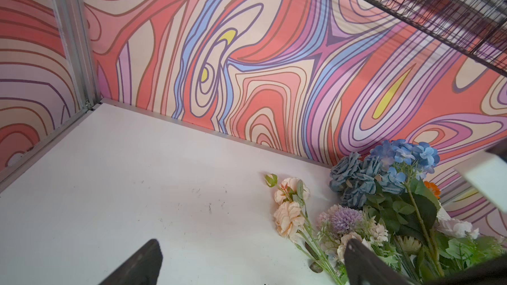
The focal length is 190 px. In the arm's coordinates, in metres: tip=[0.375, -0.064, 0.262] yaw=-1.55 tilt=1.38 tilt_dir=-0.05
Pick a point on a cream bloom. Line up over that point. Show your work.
Cream bloom: at (289, 220)
Going straight down, the gripper lands: below the picture
Offset right in the picture ≈ 0.156 m
Offset up in the picture ≈ 0.161 m
Picture right, in the arm's axes = (cos(yaw), sin(yaw)) = (cos(-1.55), sin(-1.55)) = (0.021, -1.000)
Picture up, in the arm's axes = (-sin(yaw), cos(yaw)) = (1.000, 0.021)
Move = offset right * picture right + offset up * picture up = 0.156 * (0.021, -1.000) + 0.161 * (1.000, 0.021) = (0.164, -0.153) m
Goal = tip + move = (0.375, -0.064) + (0.164, -0.153) = (0.539, -0.217) m
Length of the move = sqrt(0.164^2 + (-0.153)^2) = 0.224 m
Lined up to begin with (within 0.02 m)? 0.224 >= 0.02, so no
